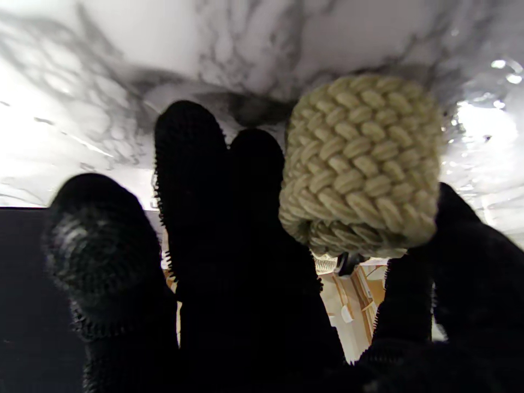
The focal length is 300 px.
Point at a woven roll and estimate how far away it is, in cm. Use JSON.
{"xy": [364, 138], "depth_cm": 6.5}
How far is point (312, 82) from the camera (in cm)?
7.0
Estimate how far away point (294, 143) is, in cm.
7.4
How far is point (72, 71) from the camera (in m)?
0.062
